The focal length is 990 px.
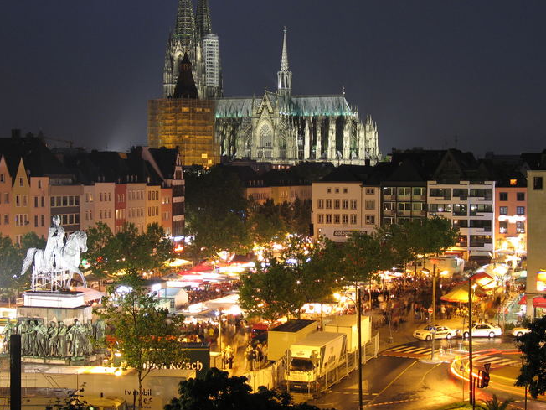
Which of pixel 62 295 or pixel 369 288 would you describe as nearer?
pixel 62 295

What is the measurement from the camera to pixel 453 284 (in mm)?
73698

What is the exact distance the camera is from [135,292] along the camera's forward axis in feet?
120

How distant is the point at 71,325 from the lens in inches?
1519

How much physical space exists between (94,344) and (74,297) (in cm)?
394

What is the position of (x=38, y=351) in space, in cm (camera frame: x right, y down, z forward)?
(-903, 564, 3821)

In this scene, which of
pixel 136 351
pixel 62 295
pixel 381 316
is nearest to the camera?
pixel 136 351

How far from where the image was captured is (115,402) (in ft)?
106

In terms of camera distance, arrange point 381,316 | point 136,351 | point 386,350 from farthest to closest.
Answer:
point 381,316, point 386,350, point 136,351

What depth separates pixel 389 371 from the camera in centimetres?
4491

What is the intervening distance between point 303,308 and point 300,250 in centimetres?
525

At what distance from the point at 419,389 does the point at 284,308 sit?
13.2 m

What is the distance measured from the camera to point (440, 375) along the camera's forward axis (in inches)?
1724

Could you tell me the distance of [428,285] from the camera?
7738cm

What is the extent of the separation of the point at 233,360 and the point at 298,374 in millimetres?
5909

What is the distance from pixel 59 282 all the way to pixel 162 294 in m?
14.8

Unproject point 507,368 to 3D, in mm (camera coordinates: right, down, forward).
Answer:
(10539, 7352, 44913)

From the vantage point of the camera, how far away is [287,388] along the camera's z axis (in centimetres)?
4024

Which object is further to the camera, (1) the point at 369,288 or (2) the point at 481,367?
(1) the point at 369,288

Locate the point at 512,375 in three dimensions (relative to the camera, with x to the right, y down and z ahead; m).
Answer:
(10.43, 7.39, 43.38)

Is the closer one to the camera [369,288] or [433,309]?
[433,309]

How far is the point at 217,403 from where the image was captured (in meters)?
17.8

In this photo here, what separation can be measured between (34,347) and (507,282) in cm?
4601
